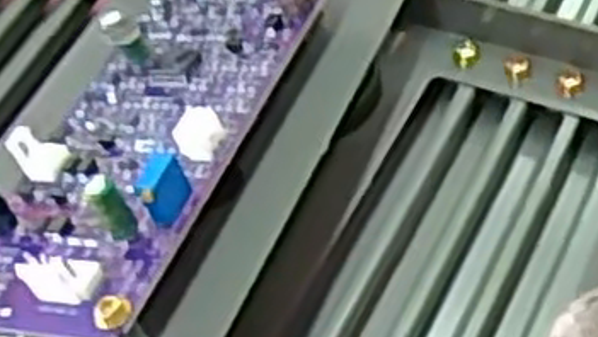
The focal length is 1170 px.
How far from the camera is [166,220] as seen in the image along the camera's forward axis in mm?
231

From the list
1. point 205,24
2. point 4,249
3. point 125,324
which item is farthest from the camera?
point 205,24

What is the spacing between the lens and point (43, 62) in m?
0.324

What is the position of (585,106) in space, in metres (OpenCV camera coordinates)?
(0.071, -0.016, 0.287)

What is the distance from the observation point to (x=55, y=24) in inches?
13.02

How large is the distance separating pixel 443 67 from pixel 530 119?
0.088 feet

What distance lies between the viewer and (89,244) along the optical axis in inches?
9.19

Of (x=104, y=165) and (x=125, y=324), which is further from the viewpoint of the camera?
(x=104, y=165)

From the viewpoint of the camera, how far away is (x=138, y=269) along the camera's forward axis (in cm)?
22.4

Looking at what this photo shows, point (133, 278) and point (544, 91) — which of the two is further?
point (544, 91)

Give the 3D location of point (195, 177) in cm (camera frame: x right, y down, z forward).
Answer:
(-2.1, 0.2, 23.7)

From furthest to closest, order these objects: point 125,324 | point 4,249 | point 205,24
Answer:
1. point 205,24
2. point 4,249
3. point 125,324

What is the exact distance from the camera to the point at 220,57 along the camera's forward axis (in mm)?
265

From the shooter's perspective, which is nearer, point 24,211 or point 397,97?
point 24,211

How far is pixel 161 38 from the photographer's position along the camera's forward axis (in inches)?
10.88

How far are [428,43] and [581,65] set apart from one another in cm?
4.0

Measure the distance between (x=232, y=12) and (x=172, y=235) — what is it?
0.070 m

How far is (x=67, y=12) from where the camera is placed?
1.086ft

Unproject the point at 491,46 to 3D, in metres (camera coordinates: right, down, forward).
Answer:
(0.050, -0.032, 0.302)

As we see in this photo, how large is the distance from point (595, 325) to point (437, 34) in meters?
0.160

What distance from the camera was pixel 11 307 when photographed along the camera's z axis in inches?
8.90

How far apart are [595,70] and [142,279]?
133 mm
